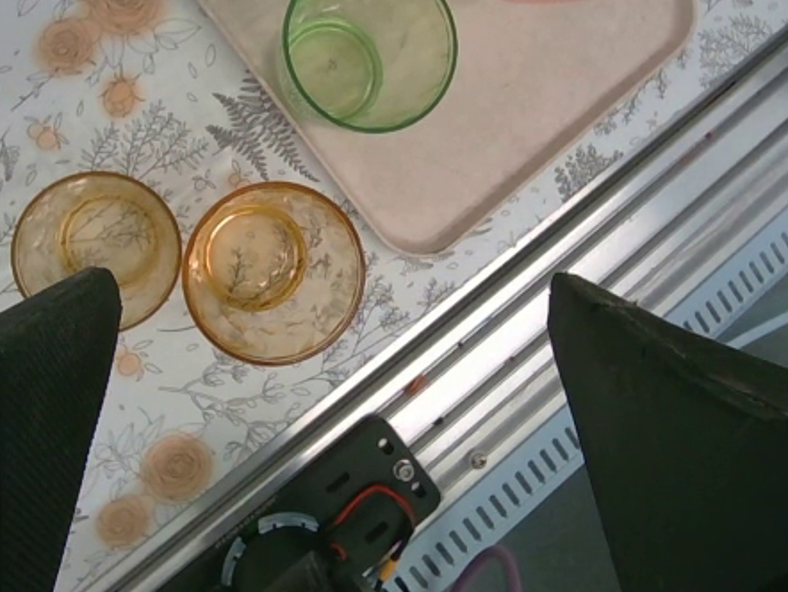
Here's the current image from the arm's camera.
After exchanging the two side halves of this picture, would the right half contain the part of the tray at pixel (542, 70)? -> no
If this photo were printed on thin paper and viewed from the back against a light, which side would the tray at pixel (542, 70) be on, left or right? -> left
